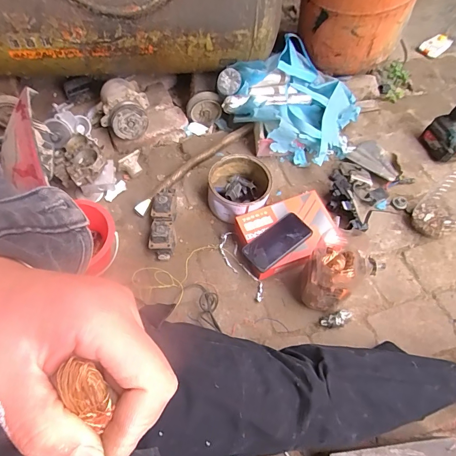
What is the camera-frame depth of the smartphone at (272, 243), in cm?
79.1
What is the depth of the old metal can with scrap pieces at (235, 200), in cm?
88.2
